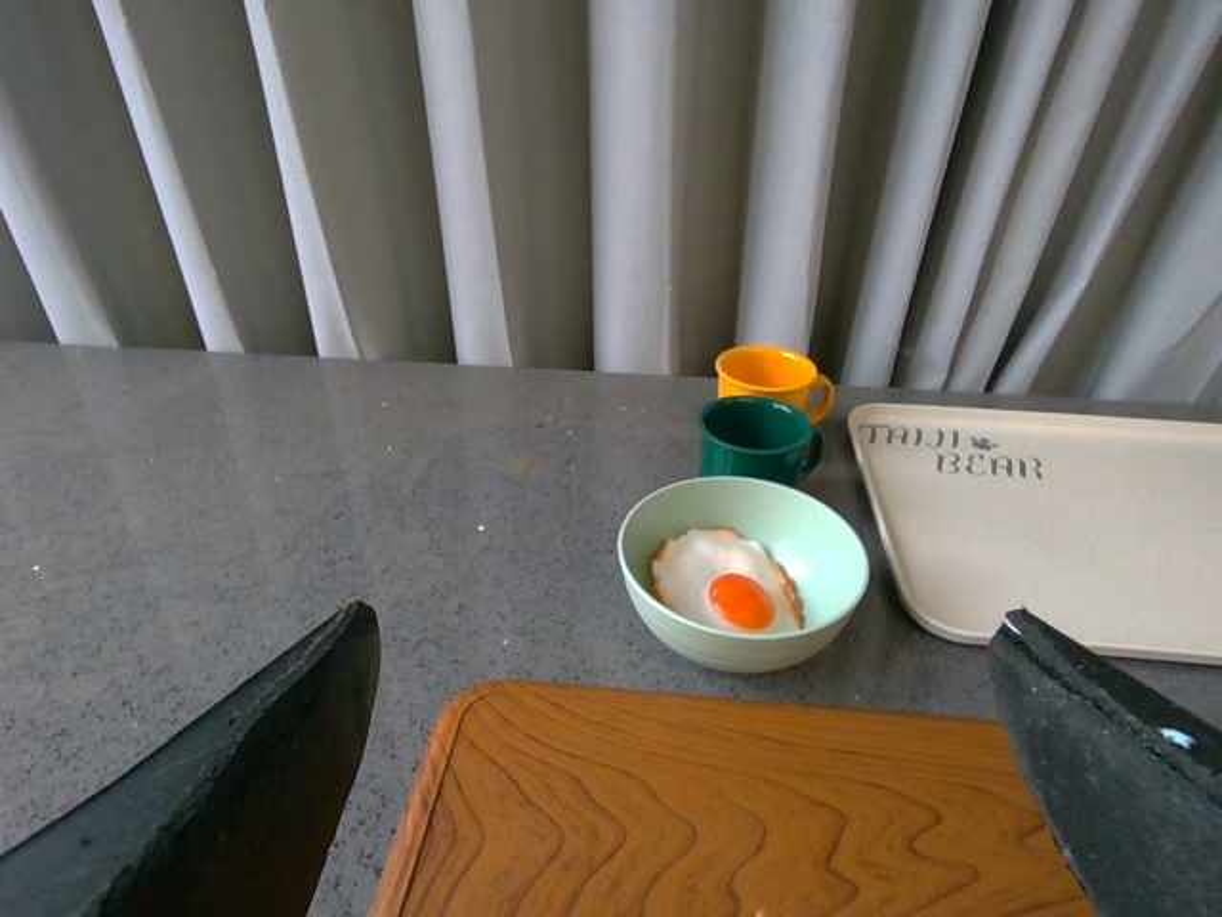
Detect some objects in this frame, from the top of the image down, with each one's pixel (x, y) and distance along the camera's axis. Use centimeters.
1. orange mug: [785, 375]; 60.5 cm
2. dark green mug: [753, 436]; 52.5 cm
3. white tray: [1106, 530]; 51.0 cm
4. light green bowl: [825, 558]; 42.5 cm
5. fried egg: [718, 577]; 42.2 cm
6. brown wooden tray: [527, 797]; 32.3 cm

